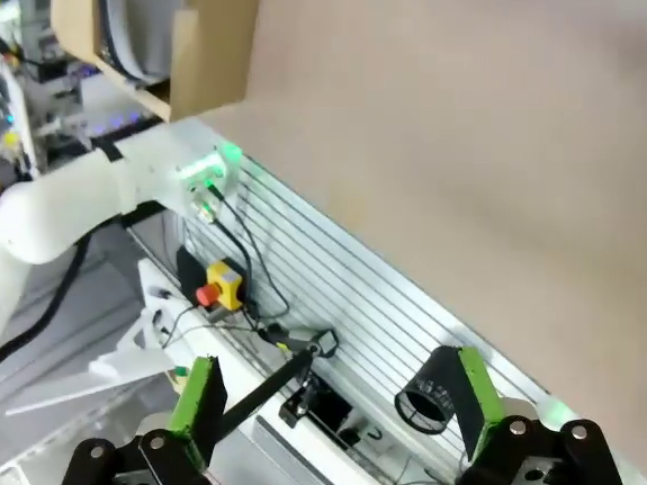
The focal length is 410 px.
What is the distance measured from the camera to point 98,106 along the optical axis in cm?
197.3

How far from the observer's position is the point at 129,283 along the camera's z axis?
322.7 centimetres

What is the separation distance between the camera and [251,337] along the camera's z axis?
0.860m

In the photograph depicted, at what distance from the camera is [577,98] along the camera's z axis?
198 mm

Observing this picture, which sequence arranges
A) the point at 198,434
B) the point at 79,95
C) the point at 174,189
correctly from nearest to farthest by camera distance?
the point at 198,434
the point at 174,189
the point at 79,95

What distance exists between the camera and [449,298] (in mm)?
333

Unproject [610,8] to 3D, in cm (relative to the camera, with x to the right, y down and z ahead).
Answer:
(15.8, -13.0, 15.9)

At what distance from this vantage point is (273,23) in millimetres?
320

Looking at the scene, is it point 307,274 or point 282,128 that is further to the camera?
point 307,274

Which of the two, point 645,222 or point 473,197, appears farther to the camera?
point 473,197

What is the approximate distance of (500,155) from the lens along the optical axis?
0.821 feet

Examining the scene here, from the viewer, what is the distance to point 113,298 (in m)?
3.027

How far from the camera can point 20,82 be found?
5.206 ft

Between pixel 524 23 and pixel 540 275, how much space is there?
0.560 ft

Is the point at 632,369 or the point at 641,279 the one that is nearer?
the point at 641,279

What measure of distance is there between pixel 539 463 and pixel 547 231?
0.204 m

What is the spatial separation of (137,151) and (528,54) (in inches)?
22.50

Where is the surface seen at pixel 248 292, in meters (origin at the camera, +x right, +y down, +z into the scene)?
(-0.155, 0.101, 0.829)

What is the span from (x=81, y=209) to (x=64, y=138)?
1.915 m

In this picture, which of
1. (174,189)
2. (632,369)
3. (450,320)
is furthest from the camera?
(174,189)

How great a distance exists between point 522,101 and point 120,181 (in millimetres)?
558

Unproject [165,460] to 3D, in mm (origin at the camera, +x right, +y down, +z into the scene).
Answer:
(-38, 53, 85)

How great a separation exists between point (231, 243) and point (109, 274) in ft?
9.375
